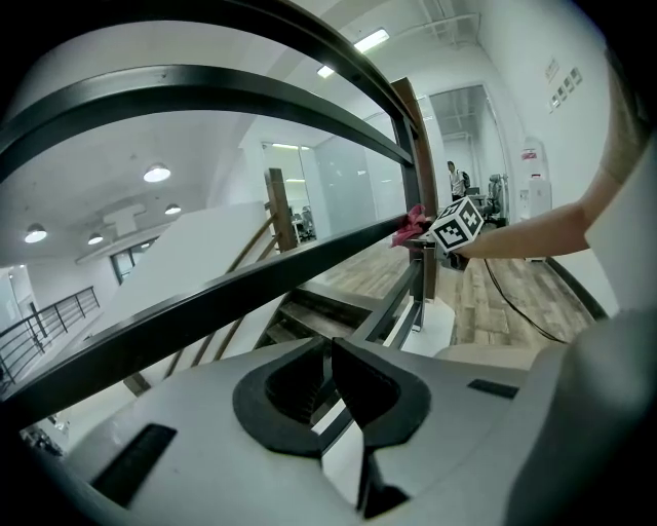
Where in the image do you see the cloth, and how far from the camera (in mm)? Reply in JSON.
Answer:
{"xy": [413, 224], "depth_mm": 374}

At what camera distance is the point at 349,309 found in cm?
123.1

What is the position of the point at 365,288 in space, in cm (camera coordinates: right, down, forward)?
(32.5, 25.6, 145.9)

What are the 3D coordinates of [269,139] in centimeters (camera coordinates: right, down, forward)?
(-124.3, -243.0, 248.5)

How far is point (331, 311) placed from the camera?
4.702 feet

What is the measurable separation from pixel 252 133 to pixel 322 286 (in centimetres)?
298.6

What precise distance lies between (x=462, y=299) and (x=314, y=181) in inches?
140.91

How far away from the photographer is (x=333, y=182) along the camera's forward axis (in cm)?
333.5

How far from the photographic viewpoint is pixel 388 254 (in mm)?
2310

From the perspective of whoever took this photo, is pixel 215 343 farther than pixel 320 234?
No

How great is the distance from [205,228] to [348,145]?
3013 mm

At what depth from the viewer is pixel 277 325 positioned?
5.321ft

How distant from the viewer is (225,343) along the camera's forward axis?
131.5 centimetres

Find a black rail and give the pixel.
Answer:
(204, 307)

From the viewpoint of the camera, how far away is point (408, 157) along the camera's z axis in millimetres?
407

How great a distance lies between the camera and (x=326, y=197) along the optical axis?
3.599 m

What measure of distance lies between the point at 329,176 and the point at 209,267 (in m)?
3.128

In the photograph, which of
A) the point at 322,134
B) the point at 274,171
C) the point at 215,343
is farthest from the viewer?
the point at 322,134

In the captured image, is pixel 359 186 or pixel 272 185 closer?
pixel 272 185
